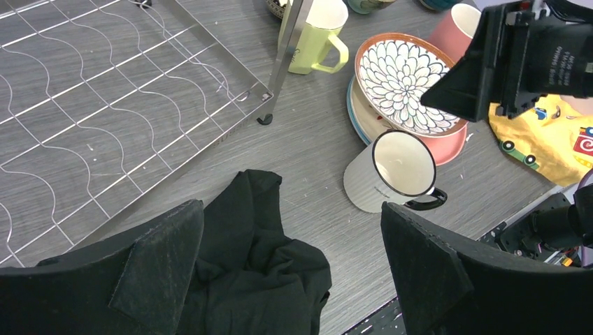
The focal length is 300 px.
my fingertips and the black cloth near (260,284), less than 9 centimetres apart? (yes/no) No
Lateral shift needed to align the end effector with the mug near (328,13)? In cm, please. 4.5 centimetres right
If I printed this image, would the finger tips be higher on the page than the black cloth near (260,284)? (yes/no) Yes
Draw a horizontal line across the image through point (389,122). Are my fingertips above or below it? Below
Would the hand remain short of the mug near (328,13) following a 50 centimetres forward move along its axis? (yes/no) No
